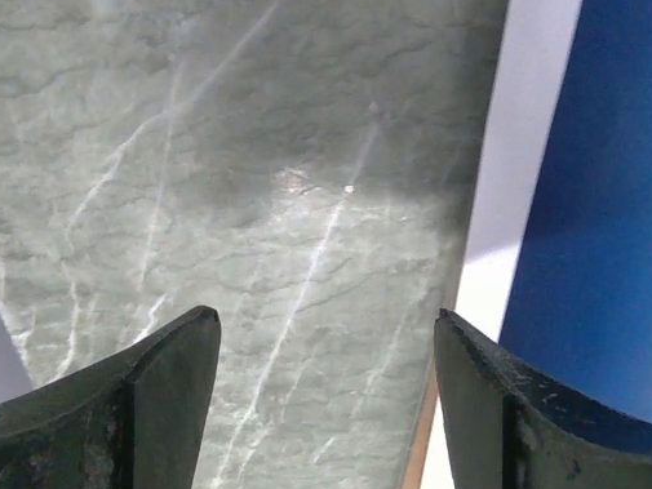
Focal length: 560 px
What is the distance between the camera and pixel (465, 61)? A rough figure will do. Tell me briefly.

14cm from the camera.

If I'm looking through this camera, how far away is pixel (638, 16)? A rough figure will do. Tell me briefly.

Around 13cm.

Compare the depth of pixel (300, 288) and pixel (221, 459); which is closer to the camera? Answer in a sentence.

Pixel (300, 288) is nearer the lens.

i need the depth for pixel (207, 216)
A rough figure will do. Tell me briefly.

Roughly 17cm.

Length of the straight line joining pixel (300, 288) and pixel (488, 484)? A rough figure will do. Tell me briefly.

Roughly 10cm.

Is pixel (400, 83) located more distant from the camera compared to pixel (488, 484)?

yes

